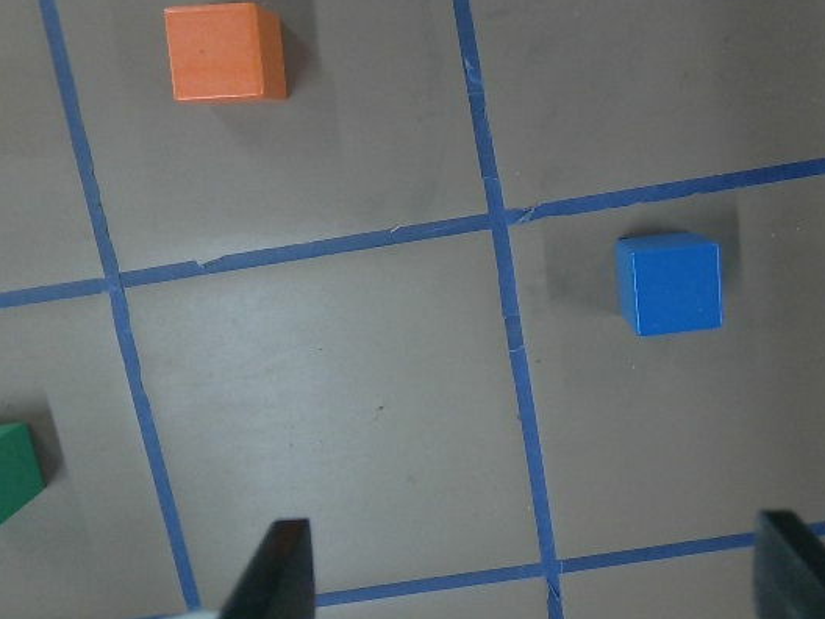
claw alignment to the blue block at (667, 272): right 9.4 cm and up 2.8 cm
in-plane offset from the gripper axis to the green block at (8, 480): left 30.4 cm and down 10.6 cm
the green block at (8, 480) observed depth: 45.1 cm
